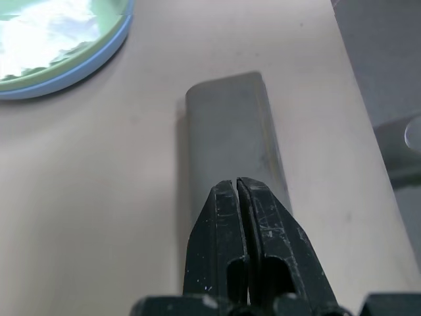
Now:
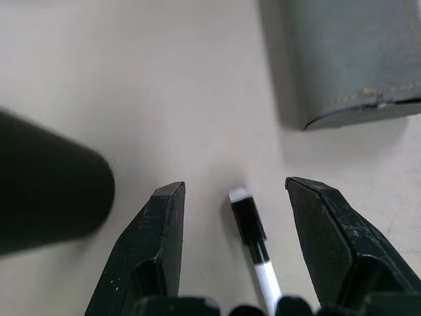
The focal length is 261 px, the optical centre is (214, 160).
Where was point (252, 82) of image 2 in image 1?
[165, 245]
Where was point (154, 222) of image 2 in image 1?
on the gripper
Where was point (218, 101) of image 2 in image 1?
[129, 263]
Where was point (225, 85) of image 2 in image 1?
[139, 245]
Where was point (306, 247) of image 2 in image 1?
on the gripper
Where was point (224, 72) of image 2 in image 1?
[139, 232]
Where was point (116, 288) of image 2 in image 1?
on the gripper
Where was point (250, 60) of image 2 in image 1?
[165, 222]
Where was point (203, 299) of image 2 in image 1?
on the gripper
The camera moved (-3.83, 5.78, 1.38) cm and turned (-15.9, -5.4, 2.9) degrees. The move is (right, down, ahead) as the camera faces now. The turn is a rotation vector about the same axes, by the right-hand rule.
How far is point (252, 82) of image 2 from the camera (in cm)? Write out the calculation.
Match in image 1: (165, 245)
Lens distortion: small
Corrected for the turn = (165, 245) rotated by (15.9, 5.4, -2.9) degrees = (194, 171)
Disparity in y = 171 - 82 = 89 px
Pixels from centre = 171 - 160 = 11 px
Depth = (focal length * move down - pixels from centre * move ahead) / disparity = (261 * 5.78 - 11 * 1.38) / 89 = (1508.58 - 15.18) / 89 = 1493.4 / 89 = 16.8 cm
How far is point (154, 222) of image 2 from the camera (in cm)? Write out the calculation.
Match in image 1: it moves with the camera, so can't triangulate
Depth by eye ≈ 7.1 cm
